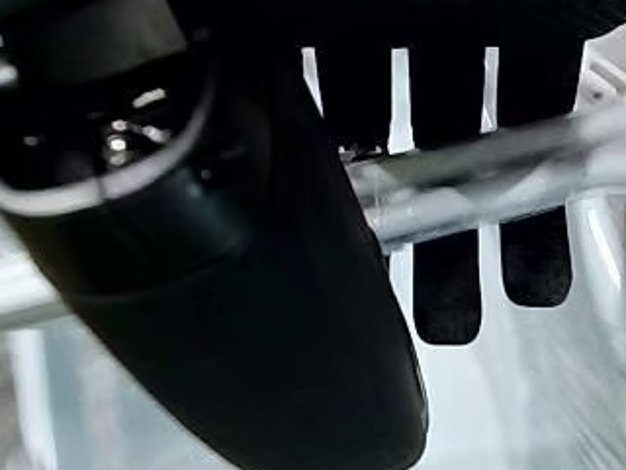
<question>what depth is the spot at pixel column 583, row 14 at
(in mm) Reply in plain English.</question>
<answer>The estimated depth of the spot at pixel column 583, row 14 from the camera is 70 millimetres.</answer>
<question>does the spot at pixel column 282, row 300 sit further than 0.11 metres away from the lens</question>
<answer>No.</answer>
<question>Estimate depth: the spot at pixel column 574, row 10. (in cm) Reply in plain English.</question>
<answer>The estimated depth of the spot at pixel column 574, row 10 from the camera is 6.8 centimetres.</answer>
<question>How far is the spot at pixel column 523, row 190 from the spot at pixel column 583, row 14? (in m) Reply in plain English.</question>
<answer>The distance from the spot at pixel column 523, row 190 to the spot at pixel column 583, row 14 is 0.029 metres.</answer>
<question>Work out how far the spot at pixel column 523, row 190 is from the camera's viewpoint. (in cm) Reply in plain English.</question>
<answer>The spot at pixel column 523, row 190 appears at a camera distance of 9.0 centimetres.</answer>
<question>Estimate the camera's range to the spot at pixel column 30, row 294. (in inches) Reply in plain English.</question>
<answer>From the viewpoint of this photo, the spot at pixel column 30, row 294 is 4.2 inches away.</answer>
